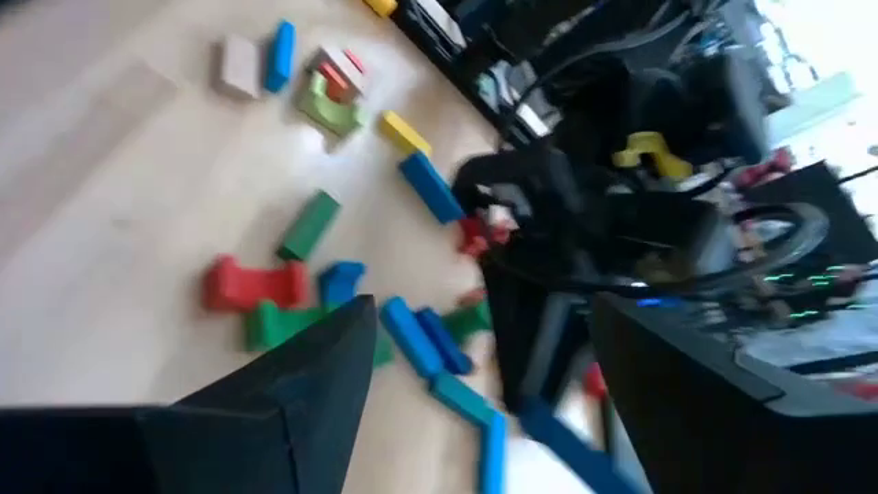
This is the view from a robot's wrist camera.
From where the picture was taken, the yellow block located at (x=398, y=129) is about 0.52 meters away.
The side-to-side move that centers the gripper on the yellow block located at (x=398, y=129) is 0.06 meters to the left.
